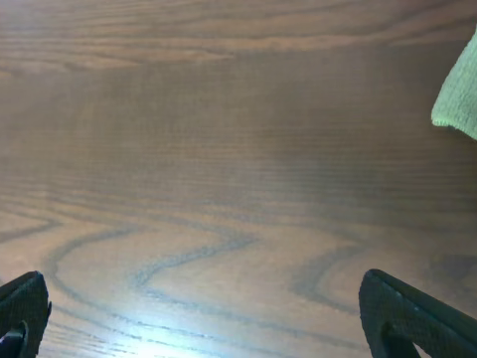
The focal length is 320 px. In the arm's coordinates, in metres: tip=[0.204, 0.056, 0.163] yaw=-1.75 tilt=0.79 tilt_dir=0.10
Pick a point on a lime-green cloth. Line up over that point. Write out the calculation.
Lime-green cloth: pixel (476, 107)
Going straight down, the gripper lands at: (259, 290)
Offset right in the picture ≈ 0.169 m
Offset up in the picture ≈ 0.129 m
Picture right, in the arm's axes = (cos(yaw), sin(yaw)) = (cos(-1.75), sin(-1.75)) = (-0.178, -0.984)
Picture up, in the arm's axes = (-sin(yaw), cos(yaw)) = (0.984, -0.178)
Move = offset right * picture right + offset up * picture up = 0.169 * (-0.178, -0.984) + 0.129 * (0.984, -0.178) = (0.097, -0.189) m
New position = tip + move = (0.204, 0.056) + (0.097, -0.189) = (0.301, -0.133) m
Distance to move = sqrt(0.097^2 + (-0.189)^2) = 0.212 m
Lined up before the move (within 0.02 m)? 0.212 >= 0.02, so no
